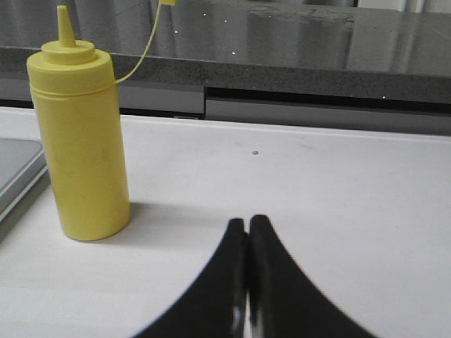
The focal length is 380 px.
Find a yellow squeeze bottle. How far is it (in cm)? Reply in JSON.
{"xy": [72, 75], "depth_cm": 28.2}
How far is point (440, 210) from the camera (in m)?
0.424
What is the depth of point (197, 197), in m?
0.421
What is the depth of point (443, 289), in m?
0.326
